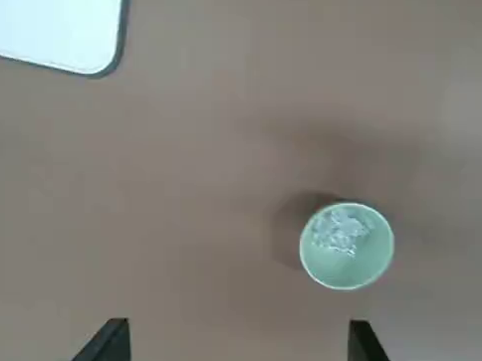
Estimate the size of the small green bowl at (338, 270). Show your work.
Physical size ~ 12.0 cm
Edges: (300, 246), (393, 246)
Size in the image = 393 - 300 = 93 px
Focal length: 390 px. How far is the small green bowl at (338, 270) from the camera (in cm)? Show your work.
Distance = focal length * physical size / size in the image = 390 * 12.0 / 93 = 50.3 cm
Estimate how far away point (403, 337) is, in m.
0.59
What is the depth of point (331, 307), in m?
0.58
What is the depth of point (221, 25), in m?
0.47
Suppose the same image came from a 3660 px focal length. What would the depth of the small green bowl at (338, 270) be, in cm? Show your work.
Distance = focal length * physical size / size in the image = 3660 * 12.0 / 93 = 472.3 cm
